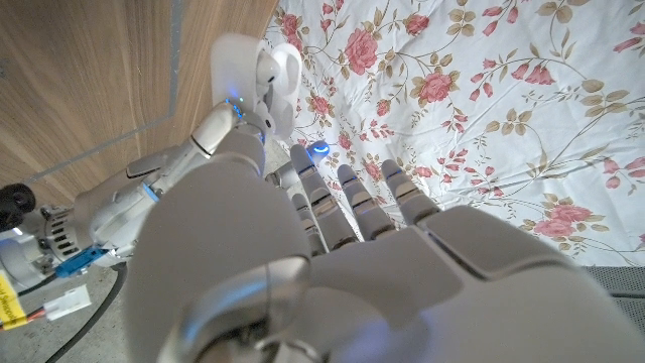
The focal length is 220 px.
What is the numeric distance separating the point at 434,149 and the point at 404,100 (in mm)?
131

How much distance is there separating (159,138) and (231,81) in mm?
652

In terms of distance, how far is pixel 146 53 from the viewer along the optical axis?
37.9 cm

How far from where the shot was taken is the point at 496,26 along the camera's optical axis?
14.66 inches

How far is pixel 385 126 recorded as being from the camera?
1.923 feet

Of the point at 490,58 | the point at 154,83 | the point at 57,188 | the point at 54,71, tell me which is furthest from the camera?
the point at 57,188

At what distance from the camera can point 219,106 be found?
0.137 metres

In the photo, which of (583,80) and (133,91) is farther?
(133,91)

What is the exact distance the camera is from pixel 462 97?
45.2cm

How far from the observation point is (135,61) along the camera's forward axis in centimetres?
37.4

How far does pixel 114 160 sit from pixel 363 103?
0.654 metres

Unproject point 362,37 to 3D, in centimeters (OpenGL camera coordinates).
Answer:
(10.0, 30.4, -49.8)

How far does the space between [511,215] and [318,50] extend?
0.590 m

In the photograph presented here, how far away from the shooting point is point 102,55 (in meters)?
0.326

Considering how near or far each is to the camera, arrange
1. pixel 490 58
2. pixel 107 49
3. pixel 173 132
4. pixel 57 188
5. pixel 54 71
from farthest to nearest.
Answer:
pixel 173 132 > pixel 57 188 > pixel 490 58 > pixel 107 49 > pixel 54 71

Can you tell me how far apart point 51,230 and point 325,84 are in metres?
0.583

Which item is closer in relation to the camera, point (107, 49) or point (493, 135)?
point (107, 49)

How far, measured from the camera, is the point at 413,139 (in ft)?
1.816

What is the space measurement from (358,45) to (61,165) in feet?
2.170

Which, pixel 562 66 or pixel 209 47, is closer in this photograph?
pixel 562 66

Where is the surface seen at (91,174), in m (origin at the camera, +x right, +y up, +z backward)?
(-0.554, 0.026, -0.549)

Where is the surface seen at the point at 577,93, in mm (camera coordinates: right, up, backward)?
(420, 138, -361)

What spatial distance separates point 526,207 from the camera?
1.618 ft
